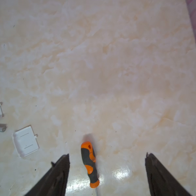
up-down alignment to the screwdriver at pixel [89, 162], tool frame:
Down: 108mm
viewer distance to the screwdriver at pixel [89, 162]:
207mm
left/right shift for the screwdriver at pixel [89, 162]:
Left: 30mm
